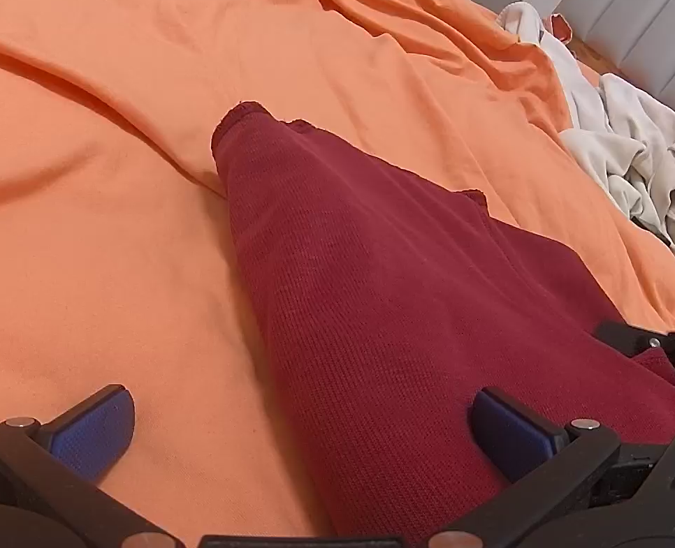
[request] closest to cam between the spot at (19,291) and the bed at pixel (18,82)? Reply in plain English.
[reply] The spot at (19,291) is nearer.
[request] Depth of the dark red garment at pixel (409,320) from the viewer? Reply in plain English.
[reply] Estimated at 16.1 cm.
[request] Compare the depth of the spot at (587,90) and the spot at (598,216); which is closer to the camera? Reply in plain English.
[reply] The spot at (598,216) is nearer.
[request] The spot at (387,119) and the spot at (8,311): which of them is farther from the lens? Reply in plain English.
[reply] Probably the spot at (387,119).
